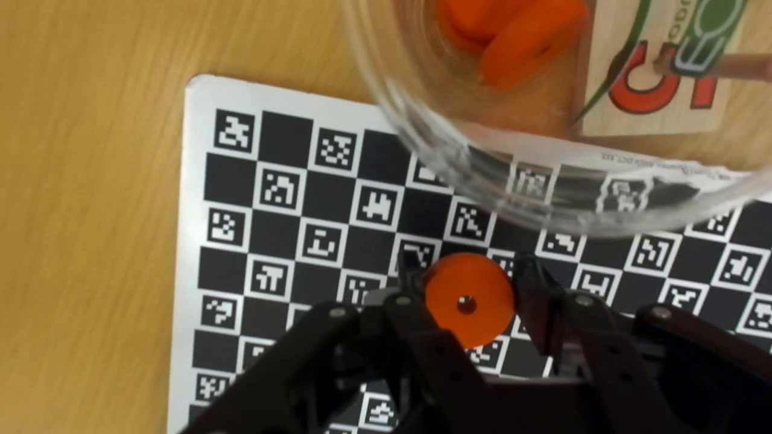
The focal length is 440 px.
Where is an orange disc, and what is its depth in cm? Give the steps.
Position in the image: (476, 319)
Opposite edges: (440, 260), (500, 334)
Size in pixels = sqrt((500 - 440)^2 + (334 - 260)^2) = 95 px
Physical size: about 3.5 cm
Distance from the camera = focal length * physical size / size in pixels = 440 * 3.5 / 95 = 16.2 cm
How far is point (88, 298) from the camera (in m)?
0.206
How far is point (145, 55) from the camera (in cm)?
17.0
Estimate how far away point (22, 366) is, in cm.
21.9
